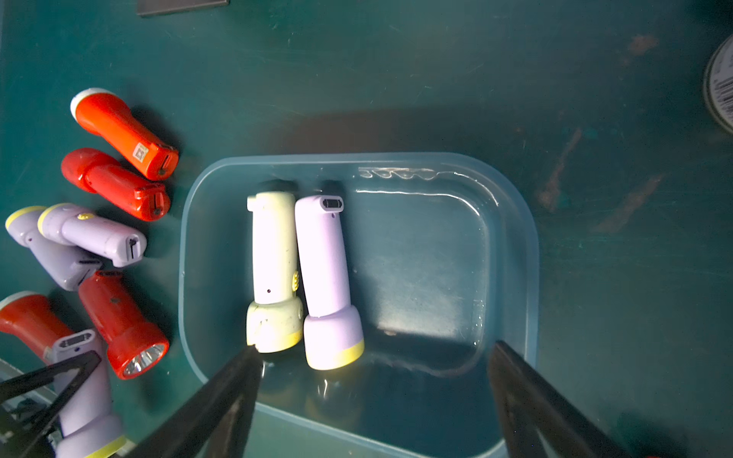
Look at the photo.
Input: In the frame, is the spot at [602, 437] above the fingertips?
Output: no
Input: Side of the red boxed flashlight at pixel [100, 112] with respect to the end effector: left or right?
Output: left
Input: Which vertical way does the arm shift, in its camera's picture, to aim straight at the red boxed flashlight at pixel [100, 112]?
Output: up
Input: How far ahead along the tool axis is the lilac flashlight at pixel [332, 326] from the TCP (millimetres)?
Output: 72 millimeters
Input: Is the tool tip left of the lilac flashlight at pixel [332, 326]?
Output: no
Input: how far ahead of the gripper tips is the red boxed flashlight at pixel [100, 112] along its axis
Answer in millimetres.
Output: 221 millimeters
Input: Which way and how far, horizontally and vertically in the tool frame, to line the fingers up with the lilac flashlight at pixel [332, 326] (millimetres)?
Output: left 26 millimeters and down 62 millimeters
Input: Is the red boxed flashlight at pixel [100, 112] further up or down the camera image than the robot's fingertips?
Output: up
